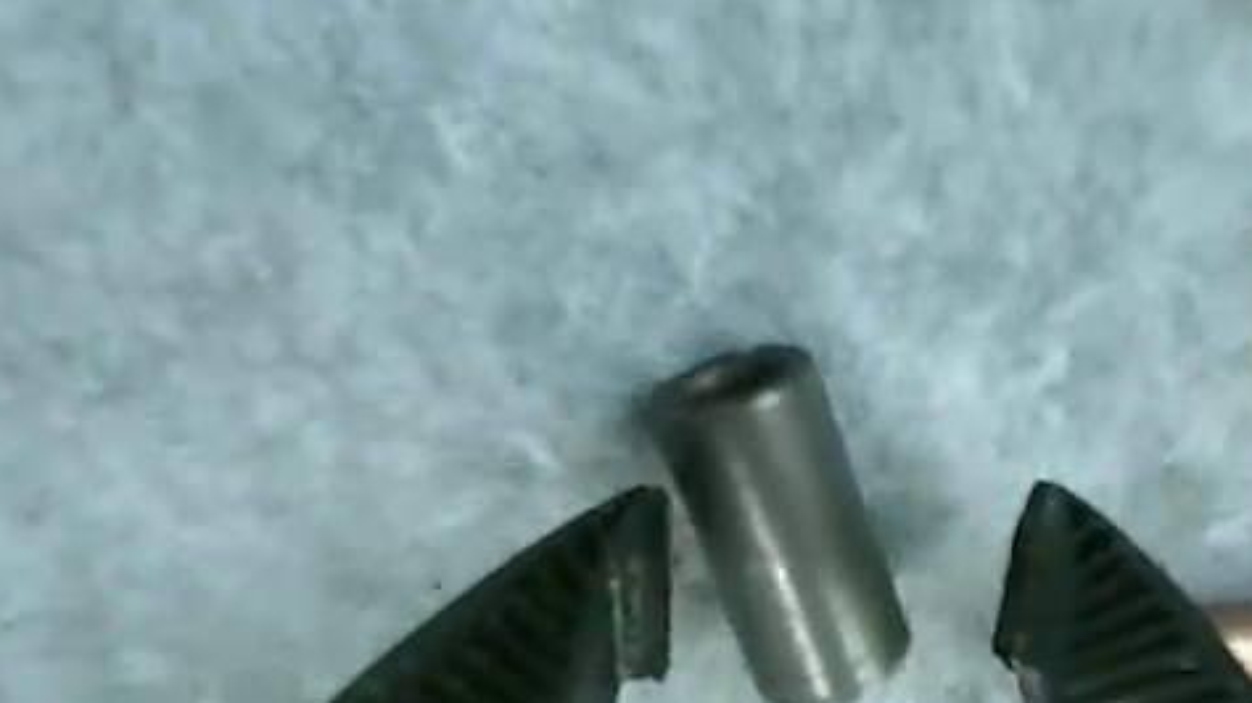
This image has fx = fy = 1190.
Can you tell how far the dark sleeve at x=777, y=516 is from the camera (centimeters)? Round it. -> 12 cm
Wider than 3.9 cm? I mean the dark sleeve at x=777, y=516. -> no
